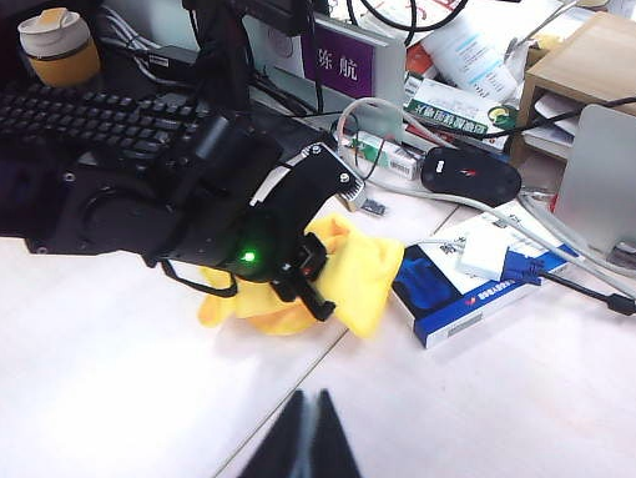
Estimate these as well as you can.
[request] In the approach direction, what's the distance between the fingertips and the cloth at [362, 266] (inches)?
[reply] Roughly 12.6 inches
